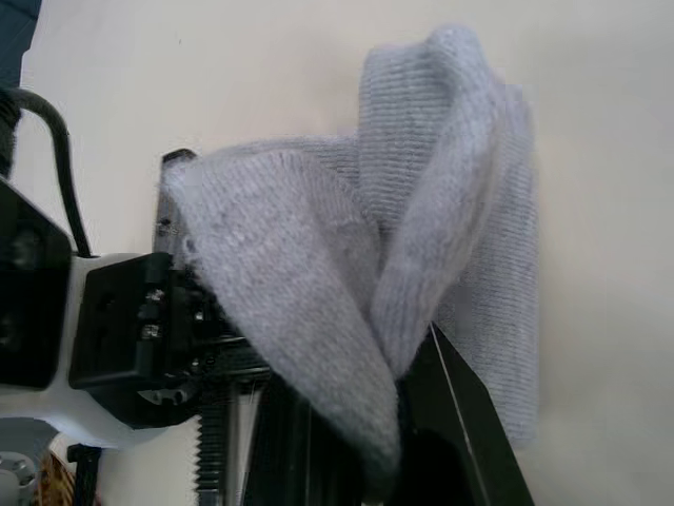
i need the depth for pixel (288, 270)
I need it in mm. Roughly is fine. Tell me briefly.
Pixel (288, 270) lies at roughly 62mm from the camera.
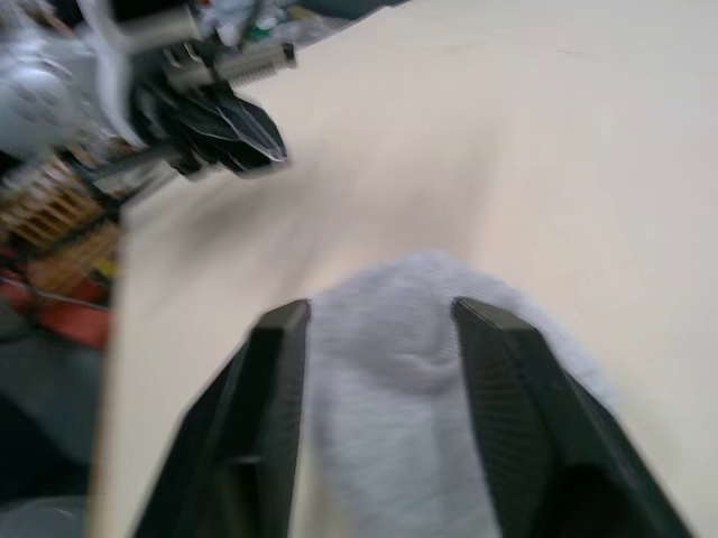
i need the depth for pixel (122, 101)
I need it in mm. Roughly is fine. Tell me briefly.
Pixel (122, 101) lies at roughly 202mm from the camera.
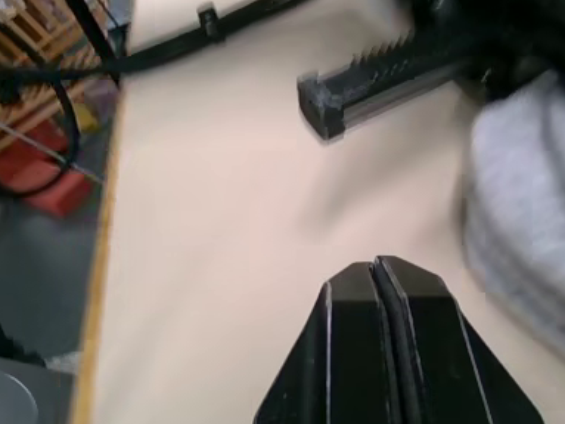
i need the depth for pixel (108, 68)
I need it in mm. Roughly is fine. Tell me briefly.
Pixel (108, 68) lies at roughly 240mm from the camera.
